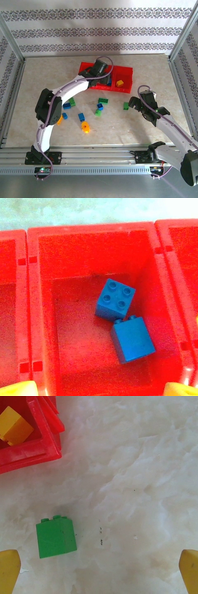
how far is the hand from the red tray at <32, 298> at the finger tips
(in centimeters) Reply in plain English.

Something like 9.7 cm.

